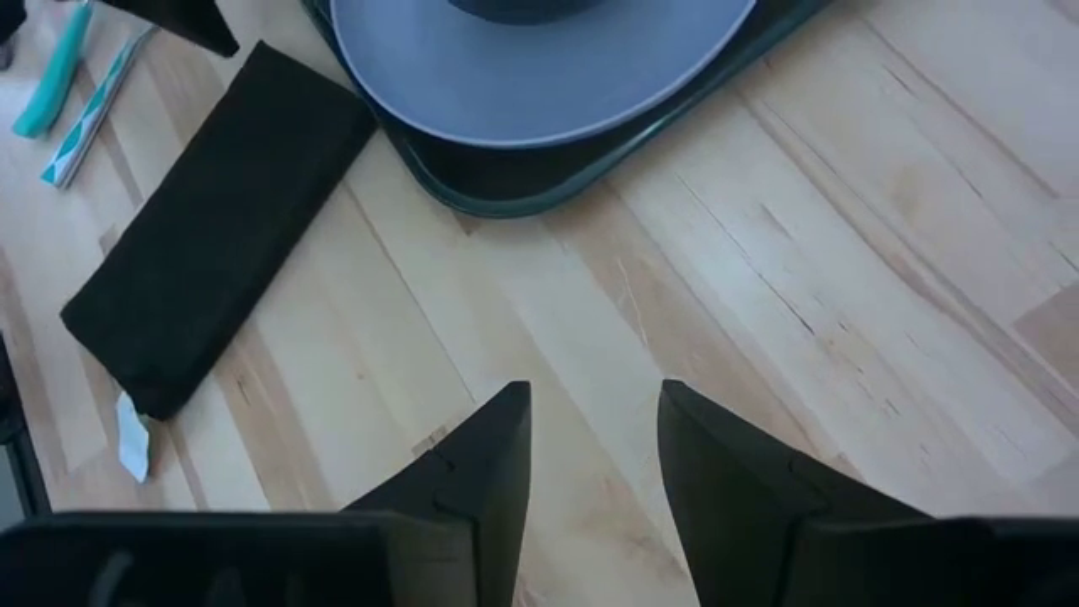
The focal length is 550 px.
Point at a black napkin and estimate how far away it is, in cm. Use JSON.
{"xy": [162, 304], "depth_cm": 34.7}
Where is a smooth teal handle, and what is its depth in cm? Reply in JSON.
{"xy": [36, 120], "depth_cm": 40.6}
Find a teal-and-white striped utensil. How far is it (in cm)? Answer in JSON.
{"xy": [64, 161], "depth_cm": 39.2}
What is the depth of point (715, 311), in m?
0.264
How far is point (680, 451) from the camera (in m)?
0.091
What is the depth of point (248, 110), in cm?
36.0
